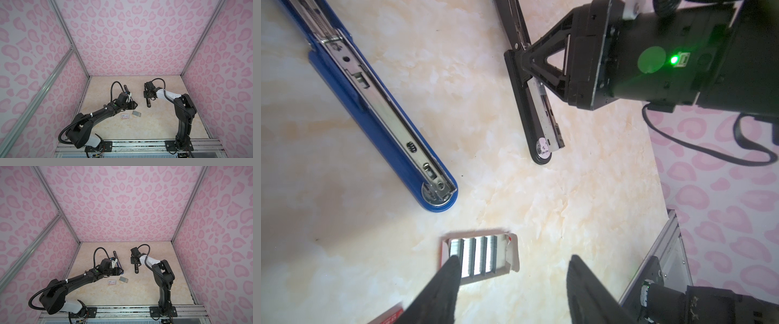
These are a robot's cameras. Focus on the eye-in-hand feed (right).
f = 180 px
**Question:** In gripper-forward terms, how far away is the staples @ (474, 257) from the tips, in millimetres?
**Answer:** 66 millimetres.

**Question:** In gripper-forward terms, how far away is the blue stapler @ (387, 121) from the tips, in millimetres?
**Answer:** 78 millimetres.

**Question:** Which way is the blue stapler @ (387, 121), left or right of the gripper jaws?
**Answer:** Left.

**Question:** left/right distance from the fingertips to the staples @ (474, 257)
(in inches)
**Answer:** 1.5 inches left.

